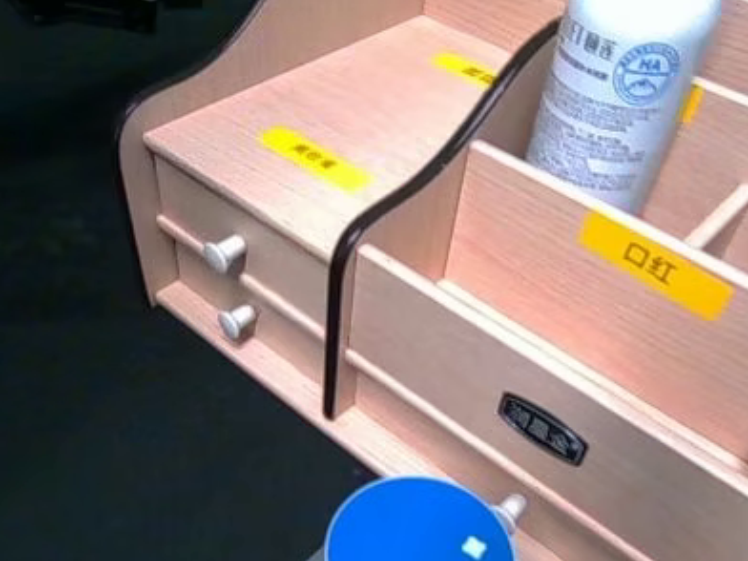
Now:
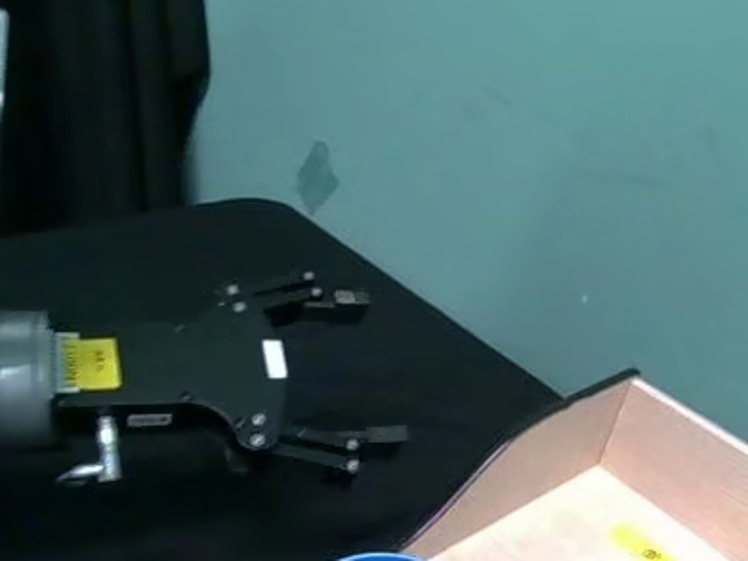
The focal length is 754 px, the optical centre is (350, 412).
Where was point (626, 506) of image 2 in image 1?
[449, 41]
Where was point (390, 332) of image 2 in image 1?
out of view
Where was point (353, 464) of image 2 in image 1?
out of view
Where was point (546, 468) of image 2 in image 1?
out of view
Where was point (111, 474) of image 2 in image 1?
out of view
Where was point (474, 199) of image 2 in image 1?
out of view
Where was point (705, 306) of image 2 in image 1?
out of view
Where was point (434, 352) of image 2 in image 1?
hidden
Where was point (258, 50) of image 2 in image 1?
out of view
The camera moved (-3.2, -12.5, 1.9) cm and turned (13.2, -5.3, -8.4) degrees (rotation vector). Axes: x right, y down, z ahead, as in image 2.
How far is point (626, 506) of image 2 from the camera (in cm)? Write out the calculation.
Match in image 1: (449, 41)
Lens distortion: small
With the camera's turn undone = (449, 41) rotated by (-13.2, 5.3, 8.4) degrees = (549, 254)
Disparity in y = 254 − 506 = -252 px
Pixels from centre = 254 − 412 = -158 px
Depth = (focal length × move down − pixels from centre × move ahead) / disparity = (754 × (-12.5) − (-158) × 1.9) / (-252) = (-9425 − (-300.2)) / (-252) = -9124.8 / (-252) = 36.2 cm
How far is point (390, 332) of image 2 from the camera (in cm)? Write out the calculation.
Match in image 1: out of view, so can't triangulate
Estimated depth ≈ 62.5 cm
